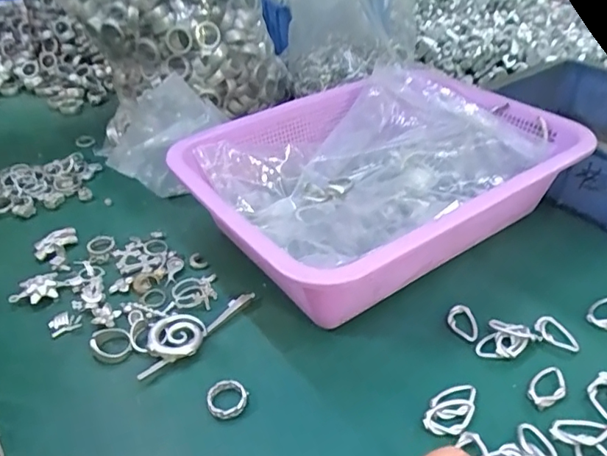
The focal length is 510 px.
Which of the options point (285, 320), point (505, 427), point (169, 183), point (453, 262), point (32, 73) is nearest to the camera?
point (505, 427)

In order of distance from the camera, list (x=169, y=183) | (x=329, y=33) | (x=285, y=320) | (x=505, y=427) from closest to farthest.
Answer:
1. (x=505, y=427)
2. (x=285, y=320)
3. (x=169, y=183)
4. (x=329, y=33)

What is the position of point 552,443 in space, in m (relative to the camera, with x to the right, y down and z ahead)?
(0.141, 0.123, 0.290)

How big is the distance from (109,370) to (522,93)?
52.6cm

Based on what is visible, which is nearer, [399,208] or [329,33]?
[399,208]

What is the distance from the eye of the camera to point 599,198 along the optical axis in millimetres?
441

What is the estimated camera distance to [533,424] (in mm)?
301

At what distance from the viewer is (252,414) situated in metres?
0.316

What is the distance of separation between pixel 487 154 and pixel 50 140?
0.503 meters

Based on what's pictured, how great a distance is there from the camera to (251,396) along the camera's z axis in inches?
12.67

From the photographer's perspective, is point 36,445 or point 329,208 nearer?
point 36,445

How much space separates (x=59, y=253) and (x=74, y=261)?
0.014 metres

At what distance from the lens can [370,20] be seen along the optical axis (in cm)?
61.4

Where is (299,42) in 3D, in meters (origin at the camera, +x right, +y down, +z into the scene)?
(-0.005, -0.215, 0.593)

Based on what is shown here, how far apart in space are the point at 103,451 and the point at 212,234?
0.218m

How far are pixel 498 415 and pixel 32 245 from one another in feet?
1.281

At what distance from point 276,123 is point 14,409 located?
0.303 meters

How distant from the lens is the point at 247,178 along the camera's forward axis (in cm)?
43.7

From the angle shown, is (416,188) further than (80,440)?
Yes

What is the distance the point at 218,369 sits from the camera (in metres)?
0.334

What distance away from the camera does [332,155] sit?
475 millimetres

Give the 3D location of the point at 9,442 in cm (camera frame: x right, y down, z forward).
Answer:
(-17.8, 13.0, 30.8)

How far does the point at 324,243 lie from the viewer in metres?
0.376
